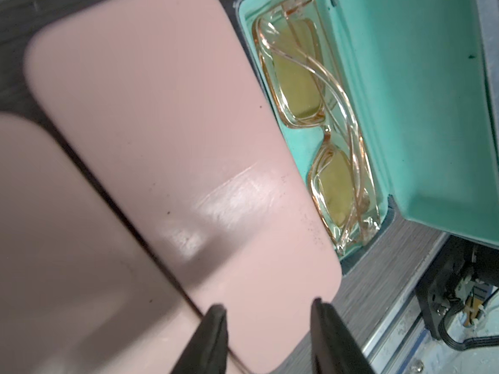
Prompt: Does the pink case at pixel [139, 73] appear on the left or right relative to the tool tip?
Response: Left

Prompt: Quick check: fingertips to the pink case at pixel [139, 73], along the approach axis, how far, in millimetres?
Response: Roughly 31 mm

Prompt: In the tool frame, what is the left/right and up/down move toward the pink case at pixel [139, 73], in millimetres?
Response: Left by 40 mm, then up by 70 mm

